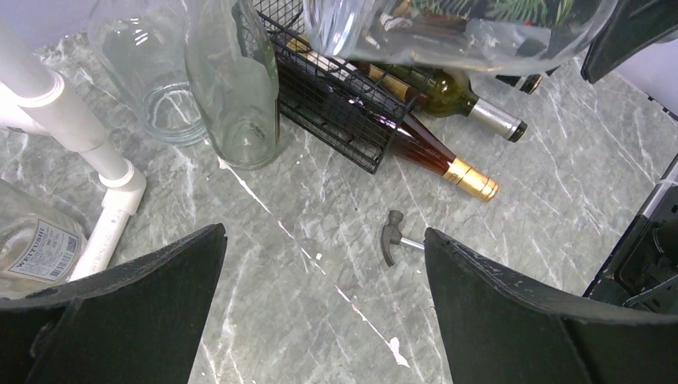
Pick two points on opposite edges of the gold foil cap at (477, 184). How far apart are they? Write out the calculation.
Physical size ≈ 6.2 cm
Opposite edges: (449, 167), (494, 195)
Apparent size = √((494 − 449)² + (195 − 167)²) = 53 px
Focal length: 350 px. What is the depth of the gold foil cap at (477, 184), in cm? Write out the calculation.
Depth = focal length × physical size / apparent size = 350 × 6.2 / 53 = 40.9 cm
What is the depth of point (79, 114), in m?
0.261
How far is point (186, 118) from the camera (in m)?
0.401
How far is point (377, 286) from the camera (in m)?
0.394
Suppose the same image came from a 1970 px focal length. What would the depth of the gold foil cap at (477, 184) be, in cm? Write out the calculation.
Depth = focal length × physical size / apparent size = 1970 × 6.2 / 53 = 230.5 cm
